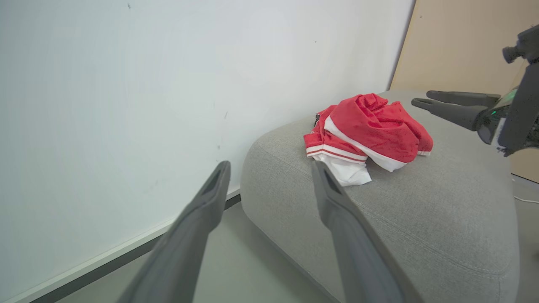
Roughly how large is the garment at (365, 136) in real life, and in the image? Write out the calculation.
Real size ≈ 19.9 cm
Edge pixels: (315, 159), (411, 117)
Size in the image = √((411 - 315)² + (159 - 117)²) = 105 px
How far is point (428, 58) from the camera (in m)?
1.067
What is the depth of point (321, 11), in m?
0.653
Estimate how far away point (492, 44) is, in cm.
88.5
